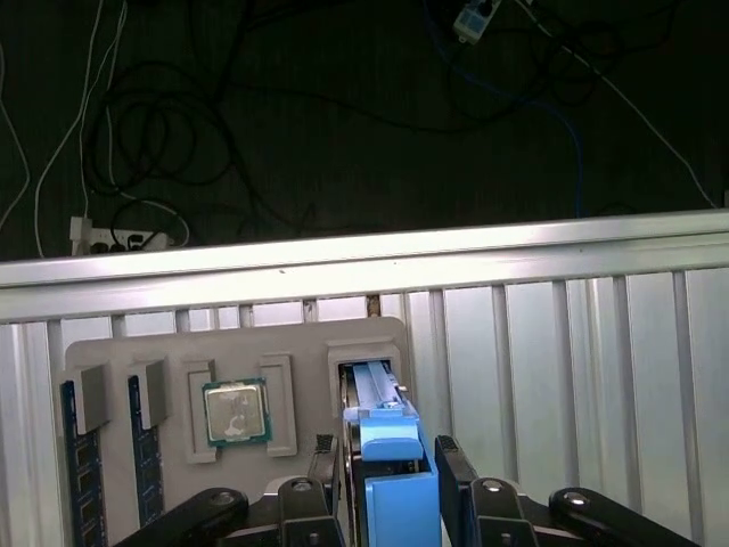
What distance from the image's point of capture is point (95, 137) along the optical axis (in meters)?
1.098

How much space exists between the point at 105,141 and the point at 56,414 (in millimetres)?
1025

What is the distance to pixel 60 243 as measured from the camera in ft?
3.584

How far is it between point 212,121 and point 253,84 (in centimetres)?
13.5

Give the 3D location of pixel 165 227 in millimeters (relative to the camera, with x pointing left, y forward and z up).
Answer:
(486, 1097, 127)

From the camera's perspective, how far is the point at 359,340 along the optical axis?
274 millimetres

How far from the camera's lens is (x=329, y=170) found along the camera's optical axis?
1109 millimetres

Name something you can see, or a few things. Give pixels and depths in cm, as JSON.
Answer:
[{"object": "disk", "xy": [387, 438], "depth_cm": 13.2}, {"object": "grey holder tray", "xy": [229, 354], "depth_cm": 27.2}, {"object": "processor chip", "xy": [236, 411], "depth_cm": 26.1}]

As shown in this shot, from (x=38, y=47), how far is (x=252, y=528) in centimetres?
141.1

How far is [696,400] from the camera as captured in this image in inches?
11.46

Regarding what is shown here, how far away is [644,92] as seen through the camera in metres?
1.143

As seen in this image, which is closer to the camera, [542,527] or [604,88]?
[542,527]

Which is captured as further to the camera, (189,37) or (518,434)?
(189,37)

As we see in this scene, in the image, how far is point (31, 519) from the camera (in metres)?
0.276

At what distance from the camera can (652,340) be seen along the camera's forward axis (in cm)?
29.0

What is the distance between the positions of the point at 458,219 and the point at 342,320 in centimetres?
89.8

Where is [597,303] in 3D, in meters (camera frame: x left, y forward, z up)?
(-0.150, 0.288, -0.016)

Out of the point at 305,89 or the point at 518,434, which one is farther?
the point at 305,89
